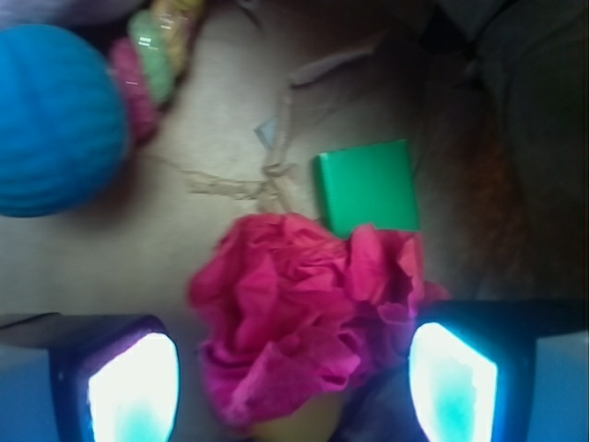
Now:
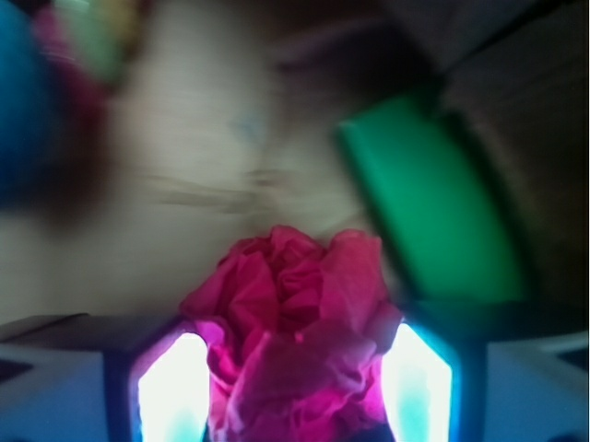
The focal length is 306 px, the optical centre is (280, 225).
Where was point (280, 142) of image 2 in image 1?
[284, 141]
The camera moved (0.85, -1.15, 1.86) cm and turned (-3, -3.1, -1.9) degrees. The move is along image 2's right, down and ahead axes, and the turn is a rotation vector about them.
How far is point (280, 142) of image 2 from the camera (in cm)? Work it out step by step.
Same point in image 1: (284, 141)
Lens distortion: small
Corrected for the turn = (284, 141) rotated by (3, 3.1, 1.9) degrees = (304, 124)
Parallax in x = 304 - 280 = 24 px
Pixels from centre = 304 - 280 = 24 px
Depth = (focal length × move right - pixels from centre × move ahead) / parallax = (306 × 0.85 - 24 × 1.86) / 24 = (260.1 - 44.64) / 24 = 215.46 / 24 = 9.0 cm
